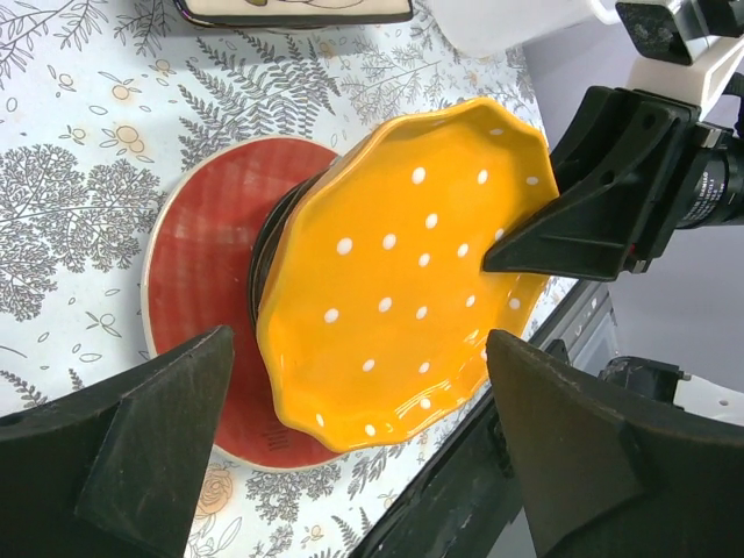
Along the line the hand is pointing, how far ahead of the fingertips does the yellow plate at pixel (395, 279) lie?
69mm along the approach axis.
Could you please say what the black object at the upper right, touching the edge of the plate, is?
A robotic gripper
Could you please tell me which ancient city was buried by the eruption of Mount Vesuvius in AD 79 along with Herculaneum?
Pompeii
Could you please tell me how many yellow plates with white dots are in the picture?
One
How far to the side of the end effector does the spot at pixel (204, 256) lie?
Looks like 92mm to the left.
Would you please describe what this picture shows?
A black robotic gripper holds a yellow plate with white dots tilted over a red plate on a table covered with a botanical-patterned cloth.
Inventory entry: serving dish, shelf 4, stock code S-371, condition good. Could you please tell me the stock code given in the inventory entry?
S-371
